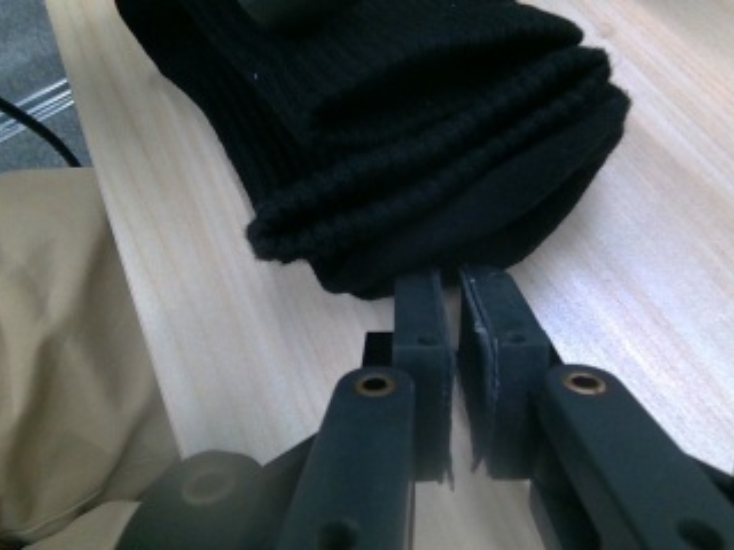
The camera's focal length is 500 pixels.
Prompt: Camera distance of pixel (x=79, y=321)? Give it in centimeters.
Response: about 26.1 centimeters

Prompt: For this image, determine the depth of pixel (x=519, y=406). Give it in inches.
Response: about 2.8 inches

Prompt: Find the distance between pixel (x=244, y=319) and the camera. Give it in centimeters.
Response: about 12.7 centimeters

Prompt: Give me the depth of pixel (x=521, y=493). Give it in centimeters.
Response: about 9.7 centimeters

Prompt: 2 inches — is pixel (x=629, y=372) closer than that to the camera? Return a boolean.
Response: false

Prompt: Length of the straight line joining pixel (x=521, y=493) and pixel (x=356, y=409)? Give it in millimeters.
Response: about 55 millimeters

